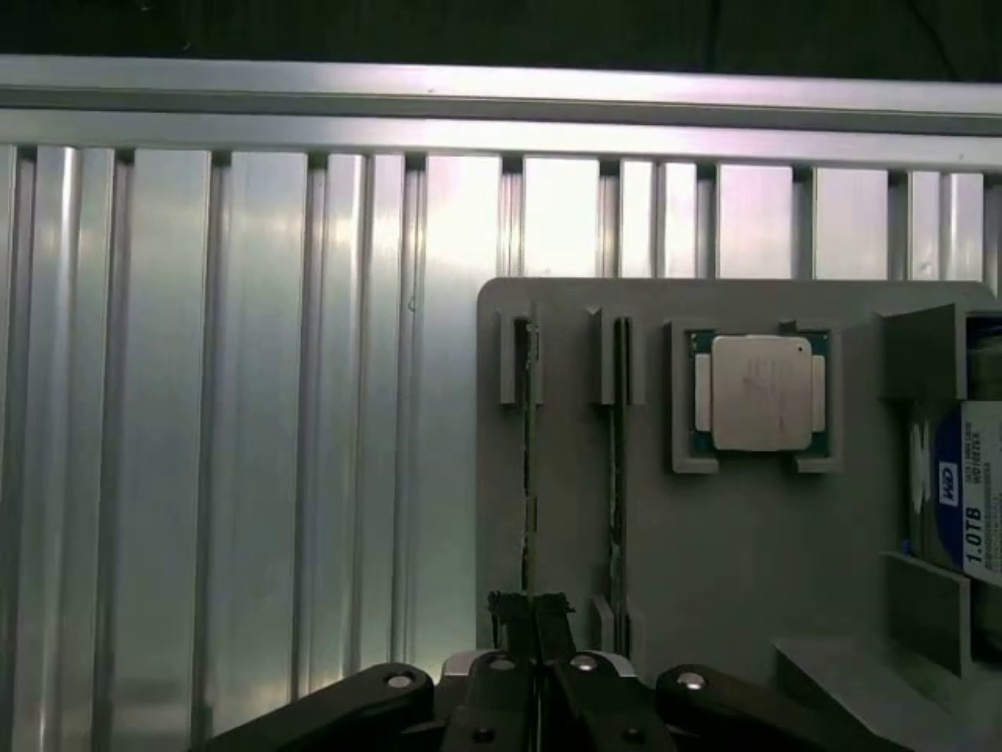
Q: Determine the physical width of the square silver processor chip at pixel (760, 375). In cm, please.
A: Maybe 3.8 centimetres.
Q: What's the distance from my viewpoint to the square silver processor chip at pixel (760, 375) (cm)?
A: Estimated at 22.9 centimetres.
